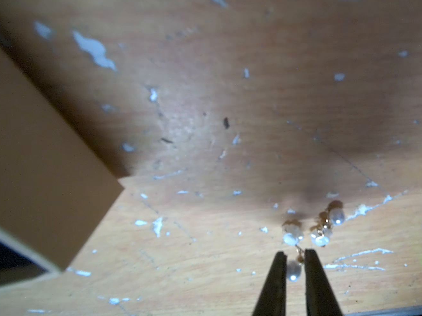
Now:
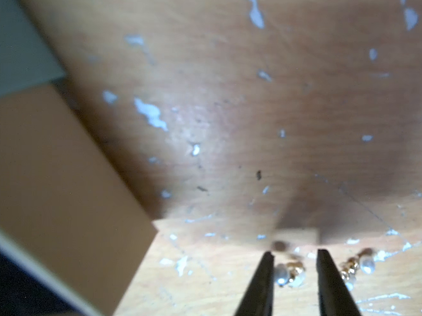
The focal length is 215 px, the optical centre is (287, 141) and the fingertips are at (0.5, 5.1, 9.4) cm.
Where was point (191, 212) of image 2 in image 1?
[159, 167]
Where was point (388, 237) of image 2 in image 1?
[368, 190]
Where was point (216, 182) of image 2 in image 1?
[180, 133]
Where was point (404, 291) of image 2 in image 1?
[387, 245]
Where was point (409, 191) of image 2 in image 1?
[387, 138]
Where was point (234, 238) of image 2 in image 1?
[209, 195]
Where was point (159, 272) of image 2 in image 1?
[135, 234]
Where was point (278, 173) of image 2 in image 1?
[247, 120]
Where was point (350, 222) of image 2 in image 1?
[328, 175]
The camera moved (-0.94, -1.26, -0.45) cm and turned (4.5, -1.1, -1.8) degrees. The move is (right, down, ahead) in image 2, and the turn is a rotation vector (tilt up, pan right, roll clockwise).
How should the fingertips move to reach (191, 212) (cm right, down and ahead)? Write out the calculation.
Same point in image 1: (159, 167)
Lens distortion: small, but non-square pixels can throw off triangulation
Estimated depth: about 8.8 cm
Right of the camera: about -4.0 cm
Down from the camera: about 2.7 cm
Offset = (right, down, depth) - fingertips = (-4.0, 2.7, 8.8) - (0.5, 5.1, 9.4) = (-4.5, -2.4, -0.6) cm
Between the fingers? no
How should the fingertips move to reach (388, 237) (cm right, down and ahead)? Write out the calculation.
Same point in image 1: (368, 190)
Lens distortion: small, but non-square pixels can throw off triangulation
Estimated depth: about 10.3 cm
Right of the camera: about 4.8 cm
Down from the camera: about 4.3 cm
Offset = (right, down, depth) - fingertips = (4.8, 4.3, 10.3) - (0.5, 5.1, 9.4) = (4.3, -0.8, 0.9) cm
Between the fingers? maybe
